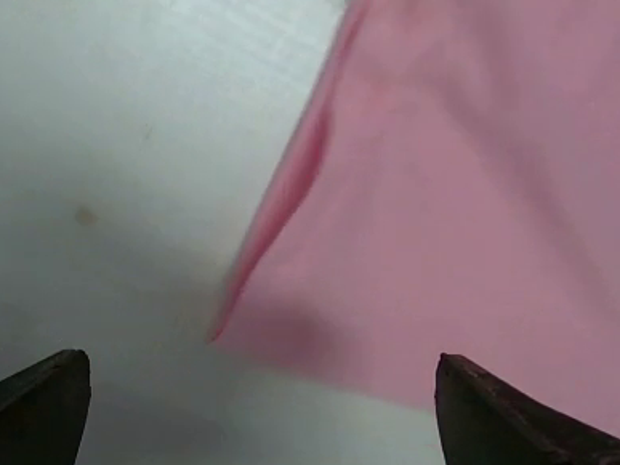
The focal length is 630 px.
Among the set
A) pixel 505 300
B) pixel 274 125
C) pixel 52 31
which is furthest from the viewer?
pixel 505 300

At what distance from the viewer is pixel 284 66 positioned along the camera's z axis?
0.609ft

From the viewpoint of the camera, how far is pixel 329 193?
0.646 feet

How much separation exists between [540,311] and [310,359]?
0.284ft

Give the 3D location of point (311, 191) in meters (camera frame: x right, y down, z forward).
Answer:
(0.000, -0.012, 0.195)

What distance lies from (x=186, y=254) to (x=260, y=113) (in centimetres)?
4.7

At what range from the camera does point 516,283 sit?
0.222 m

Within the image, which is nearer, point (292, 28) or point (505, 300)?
point (292, 28)

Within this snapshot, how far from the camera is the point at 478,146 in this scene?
208 mm

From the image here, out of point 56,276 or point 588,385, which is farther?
point 588,385

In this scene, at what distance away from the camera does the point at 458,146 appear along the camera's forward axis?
0.676 ft

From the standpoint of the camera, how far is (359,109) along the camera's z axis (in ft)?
0.638

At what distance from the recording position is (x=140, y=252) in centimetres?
18.4

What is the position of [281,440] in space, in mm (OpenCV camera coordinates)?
(-10, 71, 209)

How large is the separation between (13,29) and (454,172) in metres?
0.134

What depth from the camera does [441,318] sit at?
217mm

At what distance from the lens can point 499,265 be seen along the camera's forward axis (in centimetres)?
21.9

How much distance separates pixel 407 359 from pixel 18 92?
14.6cm

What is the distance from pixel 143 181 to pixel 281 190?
0.134 feet

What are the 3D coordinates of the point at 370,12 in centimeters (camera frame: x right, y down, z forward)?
(1.7, -6.3, 19.0)

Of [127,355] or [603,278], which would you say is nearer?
[127,355]

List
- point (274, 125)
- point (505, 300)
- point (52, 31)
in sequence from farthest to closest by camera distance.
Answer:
point (505, 300), point (274, 125), point (52, 31)

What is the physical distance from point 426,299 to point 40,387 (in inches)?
5.25
